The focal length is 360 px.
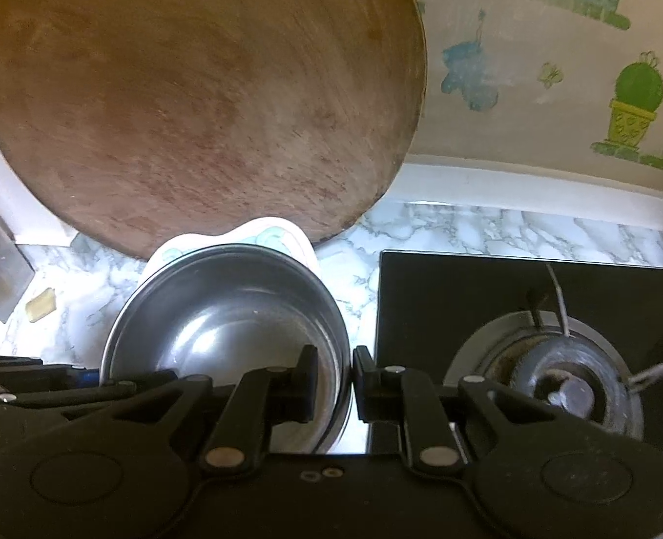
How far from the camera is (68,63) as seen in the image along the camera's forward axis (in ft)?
0.590

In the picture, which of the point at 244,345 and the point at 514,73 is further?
the point at 514,73

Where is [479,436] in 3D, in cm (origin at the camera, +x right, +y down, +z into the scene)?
(3.3, 3.7, 7.0)

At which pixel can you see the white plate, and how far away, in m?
(268, 231), 0.179 m

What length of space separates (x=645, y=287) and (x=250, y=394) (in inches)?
18.17

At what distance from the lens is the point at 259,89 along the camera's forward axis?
21.8 cm

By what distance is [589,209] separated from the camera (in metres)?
0.390

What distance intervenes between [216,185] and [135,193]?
0.081 metres

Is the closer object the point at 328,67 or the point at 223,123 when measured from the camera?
the point at 328,67

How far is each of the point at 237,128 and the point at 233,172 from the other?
0.042 meters

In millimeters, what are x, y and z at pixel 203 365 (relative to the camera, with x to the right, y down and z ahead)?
(-67, 50, 179)

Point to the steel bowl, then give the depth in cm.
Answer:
(229,321), 18.4 cm

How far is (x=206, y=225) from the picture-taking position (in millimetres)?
324

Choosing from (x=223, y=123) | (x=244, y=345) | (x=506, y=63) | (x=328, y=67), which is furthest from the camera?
(x=506, y=63)

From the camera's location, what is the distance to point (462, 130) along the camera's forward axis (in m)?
0.358

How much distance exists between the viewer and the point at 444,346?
0.995 ft

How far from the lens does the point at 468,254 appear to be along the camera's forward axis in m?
0.369

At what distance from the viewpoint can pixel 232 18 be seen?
17.5cm

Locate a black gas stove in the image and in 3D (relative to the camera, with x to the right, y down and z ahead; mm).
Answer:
(561,375), at (176, 81, 229)

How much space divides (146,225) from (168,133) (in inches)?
4.51
